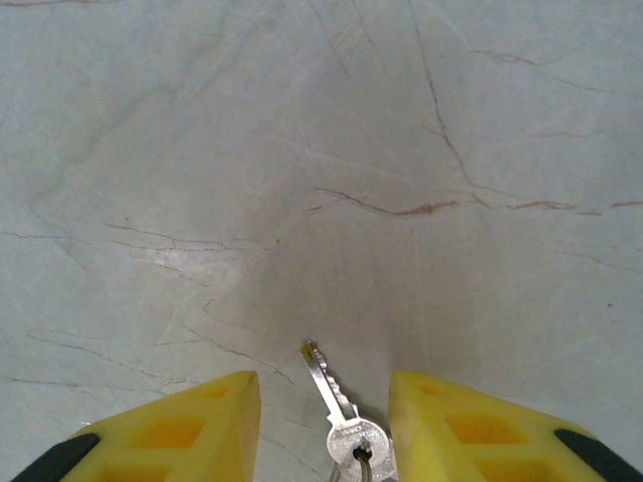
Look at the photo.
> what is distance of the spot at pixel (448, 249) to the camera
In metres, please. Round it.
0.09 metres
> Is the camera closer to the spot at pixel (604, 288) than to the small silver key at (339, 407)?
Yes
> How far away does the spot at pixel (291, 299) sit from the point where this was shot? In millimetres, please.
96 millimetres
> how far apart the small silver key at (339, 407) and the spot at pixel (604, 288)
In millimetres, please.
68 millimetres
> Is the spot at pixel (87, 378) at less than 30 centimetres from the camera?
Yes
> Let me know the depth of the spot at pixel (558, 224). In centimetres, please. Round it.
8 centimetres
